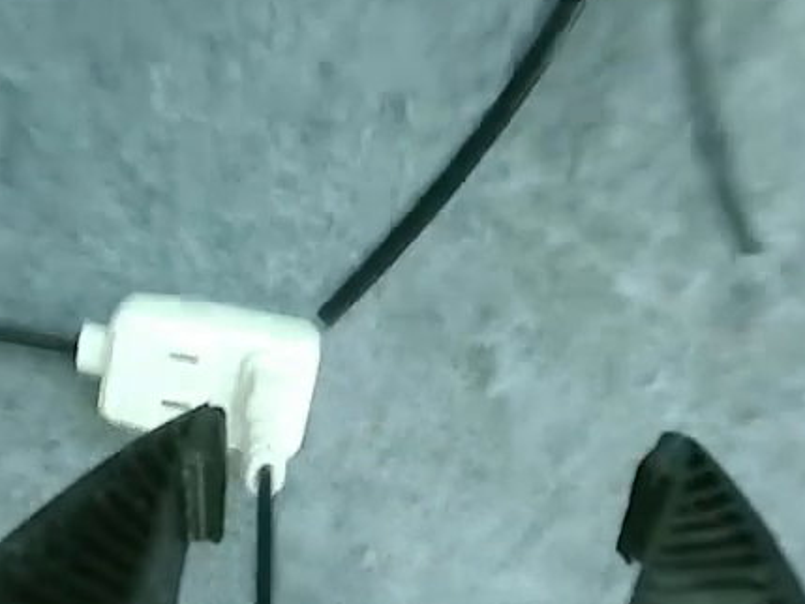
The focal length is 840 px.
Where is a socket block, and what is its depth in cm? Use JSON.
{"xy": [205, 368], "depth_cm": 19.8}
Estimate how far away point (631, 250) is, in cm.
20.0
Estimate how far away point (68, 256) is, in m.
0.20
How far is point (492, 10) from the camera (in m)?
0.18
